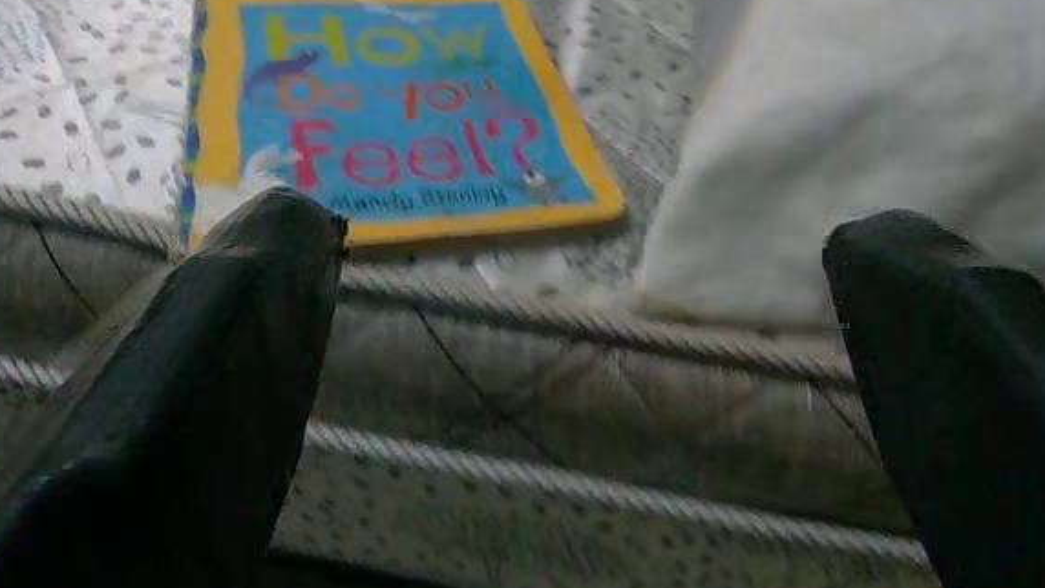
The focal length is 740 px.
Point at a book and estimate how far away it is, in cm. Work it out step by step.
Position in the image: (395, 112)
Opposite edges: (189, 118), (581, 118)
Span in pixels = 581 - 189 = 392 px
Physical span ~ 17.5 cm
Depth = focal length * physical span / span in pixels = 740 * 17.5 / 392 = 33.0 cm
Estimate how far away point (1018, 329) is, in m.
0.067
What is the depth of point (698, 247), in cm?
27.1
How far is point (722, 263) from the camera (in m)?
0.269
